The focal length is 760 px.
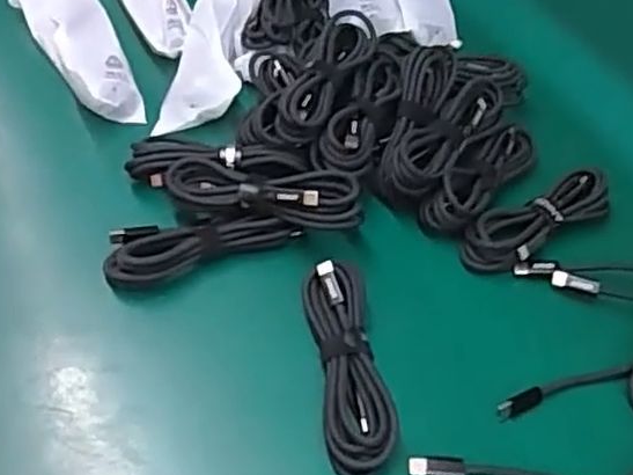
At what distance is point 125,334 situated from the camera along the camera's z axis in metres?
0.753

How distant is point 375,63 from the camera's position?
497 mm

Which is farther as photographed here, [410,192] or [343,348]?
[410,192]

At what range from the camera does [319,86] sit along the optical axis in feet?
1.526

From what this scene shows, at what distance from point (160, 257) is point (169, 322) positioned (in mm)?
326

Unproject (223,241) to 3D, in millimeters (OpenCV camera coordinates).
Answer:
(-53, 2, 439)

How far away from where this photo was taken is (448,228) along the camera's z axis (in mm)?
451

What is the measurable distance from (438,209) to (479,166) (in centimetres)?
4.7

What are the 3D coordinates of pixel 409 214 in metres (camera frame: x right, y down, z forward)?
(0.058, -0.014, 0.467)

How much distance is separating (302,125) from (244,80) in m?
0.103

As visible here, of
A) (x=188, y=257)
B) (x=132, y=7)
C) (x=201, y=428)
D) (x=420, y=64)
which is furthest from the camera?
(x=201, y=428)

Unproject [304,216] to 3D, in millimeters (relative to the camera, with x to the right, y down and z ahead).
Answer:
(-6, -12, 424)

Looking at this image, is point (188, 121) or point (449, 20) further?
point (449, 20)

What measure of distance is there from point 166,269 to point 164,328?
1.076 ft

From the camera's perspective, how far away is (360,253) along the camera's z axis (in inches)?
17.86

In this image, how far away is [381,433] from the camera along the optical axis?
1.186ft

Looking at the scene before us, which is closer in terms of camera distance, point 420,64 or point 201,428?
point 420,64

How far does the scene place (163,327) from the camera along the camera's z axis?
2.412ft

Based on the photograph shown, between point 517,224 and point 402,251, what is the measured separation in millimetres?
72

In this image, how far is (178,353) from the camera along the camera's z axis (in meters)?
0.729

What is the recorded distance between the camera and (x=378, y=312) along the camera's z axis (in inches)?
17.31

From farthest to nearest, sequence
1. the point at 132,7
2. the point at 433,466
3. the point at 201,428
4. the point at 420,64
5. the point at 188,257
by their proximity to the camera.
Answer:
the point at 201,428 > the point at 132,7 > the point at 420,64 > the point at 188,257 > the point at 433,466

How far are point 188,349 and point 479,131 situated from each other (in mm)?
370
